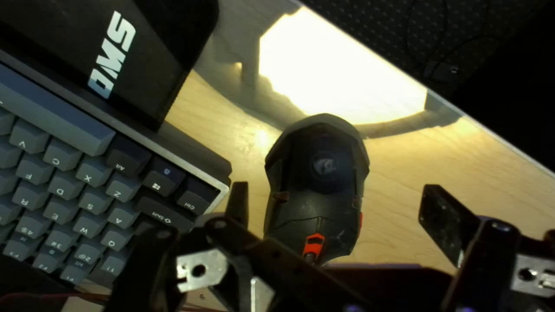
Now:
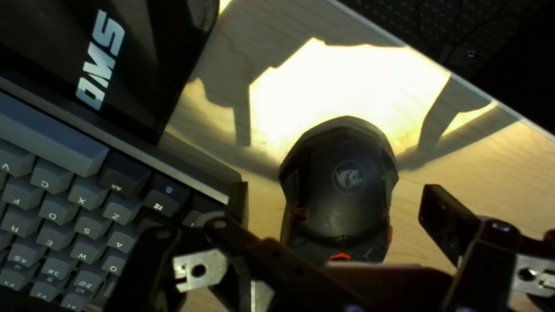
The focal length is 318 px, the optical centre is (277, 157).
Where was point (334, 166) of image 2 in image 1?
[312, 155]
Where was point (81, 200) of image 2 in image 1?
[87, 177]
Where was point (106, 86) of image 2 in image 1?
[115, 77]
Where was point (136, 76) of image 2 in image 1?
[143, 70]
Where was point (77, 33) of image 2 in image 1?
[94, 30]
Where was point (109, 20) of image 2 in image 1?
[123, 20]
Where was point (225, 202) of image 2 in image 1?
[216, 186]
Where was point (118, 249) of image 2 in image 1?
[117, 225]
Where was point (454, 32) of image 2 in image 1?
[438, 49]
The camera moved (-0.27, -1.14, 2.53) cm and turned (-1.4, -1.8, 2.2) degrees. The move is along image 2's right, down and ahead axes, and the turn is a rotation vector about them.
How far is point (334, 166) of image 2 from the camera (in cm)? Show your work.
Same point in image 1: (312, 155)
Lens distortion: small
With the camera's turn undone = (312, 155) rotated by (1.4, 1.8, -2.2) degrees = (322, 146)
Shift in y = 146 - 166 = -20 px
Pixels from centre = 146 - 157 = -11 px
Depth = (focal length * move down - pixels from centre * move ahead) / shift = (318 * (-1.14) - (-11) * 2.53) / (-20) = (-362.52 - (-27.83)) / (-20) = -334.69 / (-20) = 16.7 cm
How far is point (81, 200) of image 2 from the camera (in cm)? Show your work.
Same point in image 1: (87, 177)
Lens distortion: small
With the camera's turn undone = (87, 177) rotated by (1.4, 1.8, -2.2) degrees = (101, 176)
Shift in y = 176 - 200 = -24 px
Pixels from centre = 176 - 157 = 19 px
Depth = (focal length * move down - pixels from centre * move ahead) / shift = (318 * (-1.14) - 19 * 2.53) / (-24) = (-362.52 - 48.07) / (-24) = -410.59 / (-24) = 17.1 cm
